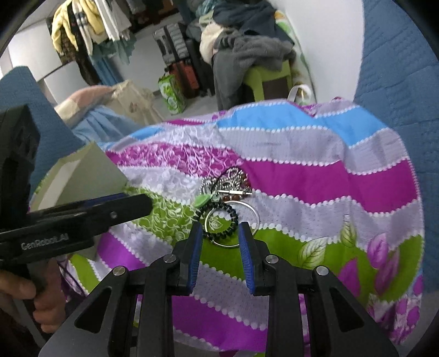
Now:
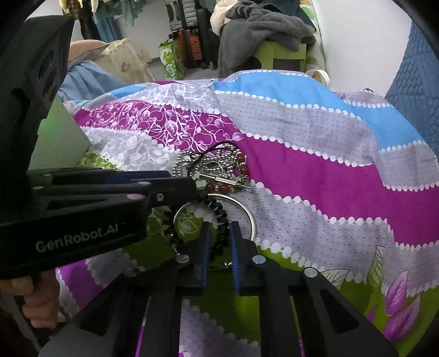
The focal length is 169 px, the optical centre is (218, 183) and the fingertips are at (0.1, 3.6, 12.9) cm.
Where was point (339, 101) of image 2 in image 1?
[309, 118]
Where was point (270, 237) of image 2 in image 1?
[268, 221]
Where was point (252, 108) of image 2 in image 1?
[247, 138]
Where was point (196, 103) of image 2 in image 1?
[207, 142]
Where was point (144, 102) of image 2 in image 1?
[166, 143]
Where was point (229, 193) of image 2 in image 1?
[239, 199]
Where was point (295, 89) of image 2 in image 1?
[276, 117]
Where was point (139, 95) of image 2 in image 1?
[159, 137]
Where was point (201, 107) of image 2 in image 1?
[212, 144]
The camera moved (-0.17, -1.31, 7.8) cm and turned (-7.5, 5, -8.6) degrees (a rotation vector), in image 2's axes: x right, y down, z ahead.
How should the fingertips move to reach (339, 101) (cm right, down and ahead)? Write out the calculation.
In image 1: (309, 118)
Lens distortion: too large to triangulate
Estimated depth ≈ 14.2 cm
Right of the camera ≈ 14.2 cm
Down from the camera ≈ -9.6 cm
From the fingertips = (right, down, depth) - fingertips = (14.2, -9.6, 14.2) - (0.1, 3.6, 12.9) = (14.1, -13.2, 1.3) cm
Between the fingers? no
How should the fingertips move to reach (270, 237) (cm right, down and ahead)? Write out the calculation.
In image 1: (268, 221)
Lens distortion: small
With the camera's turn undone = (268, 221) rotated by (7.5, -5, 8.6) degrees = (247, 203)
Parallax in y = 203 - 237 = -34 px
Pixels from centre = 203 - 183 = 20 px
Depth = (focal length · move down - pixels from centre · move ahead) / parallax = (169 · (-1.31) - 20 · 7.8) / (-34) = (-221.39 - 156) / (-34) = -377.39 / (-34) = 11.1 cm
Right of the camera ≈ 3.7 cm
Down from the camera ≈ 3.8 cm
From the fingertips = (right, down, depth) - fingertips = (3.7, 3.8, 11.1) - (0.1, 3.6, 12.9) = (3.6, 0.2, -1.8) cm
Between the fingers? maybe
